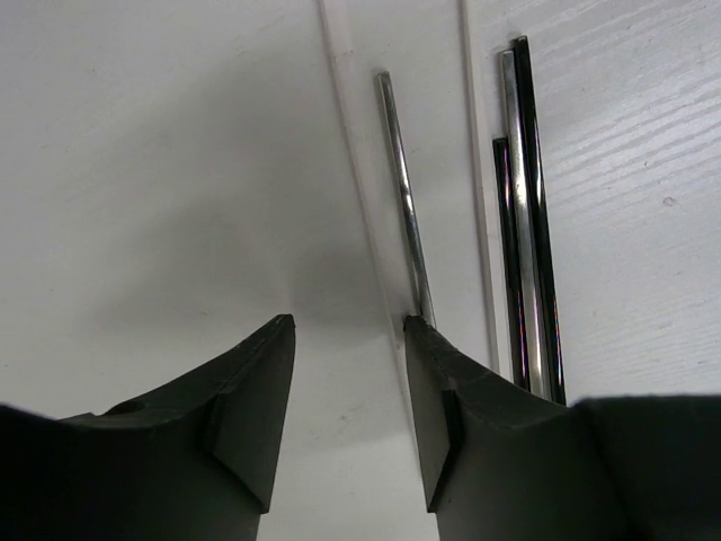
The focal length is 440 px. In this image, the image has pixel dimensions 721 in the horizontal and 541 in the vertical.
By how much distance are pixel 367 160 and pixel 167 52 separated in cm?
5.9

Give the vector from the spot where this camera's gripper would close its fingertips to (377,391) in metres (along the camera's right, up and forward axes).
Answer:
(0.011, -0.029, 0.026)

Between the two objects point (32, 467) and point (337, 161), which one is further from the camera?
point (337, 161)

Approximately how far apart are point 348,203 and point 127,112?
0.067 meters

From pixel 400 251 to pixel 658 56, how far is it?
0.270ft

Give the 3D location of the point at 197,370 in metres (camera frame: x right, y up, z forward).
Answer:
(-0.037, -0.021, 0.097)

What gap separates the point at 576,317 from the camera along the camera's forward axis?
0.486 ft

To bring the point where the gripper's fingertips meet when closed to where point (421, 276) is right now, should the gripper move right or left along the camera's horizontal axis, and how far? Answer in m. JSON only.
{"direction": "right", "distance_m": 0.025}

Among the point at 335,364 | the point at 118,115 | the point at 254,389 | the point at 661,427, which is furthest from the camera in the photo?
the point at 335,364

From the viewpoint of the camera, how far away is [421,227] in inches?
5.29

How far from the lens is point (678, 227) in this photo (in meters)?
0.128

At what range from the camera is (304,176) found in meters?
0.128

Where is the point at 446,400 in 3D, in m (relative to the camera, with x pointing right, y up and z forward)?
(0.015, -0.022, 0.079)

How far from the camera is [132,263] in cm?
15.0

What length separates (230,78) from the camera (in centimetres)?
11.5

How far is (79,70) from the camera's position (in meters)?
0.117

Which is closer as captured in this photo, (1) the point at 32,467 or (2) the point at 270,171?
(1) the point at 32,467

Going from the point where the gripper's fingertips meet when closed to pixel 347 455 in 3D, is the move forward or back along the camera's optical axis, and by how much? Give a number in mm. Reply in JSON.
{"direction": "forward", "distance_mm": 50}

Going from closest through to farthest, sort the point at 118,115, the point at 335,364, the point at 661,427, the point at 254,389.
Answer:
the point at 661,427
the point at 254,389
the point at 118,115
the point at 335,364

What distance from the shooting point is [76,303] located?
0.162m

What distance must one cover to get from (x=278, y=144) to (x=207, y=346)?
0.282 feet

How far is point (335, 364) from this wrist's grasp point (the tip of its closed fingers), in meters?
0.026

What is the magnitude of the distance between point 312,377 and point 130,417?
0.110m

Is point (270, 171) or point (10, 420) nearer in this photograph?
point (10, 420)

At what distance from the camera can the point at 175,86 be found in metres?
0.117

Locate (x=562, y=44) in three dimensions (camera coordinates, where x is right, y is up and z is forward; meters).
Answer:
(0.048, 0.056, 0.105)

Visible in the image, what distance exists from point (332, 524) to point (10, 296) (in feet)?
0.605
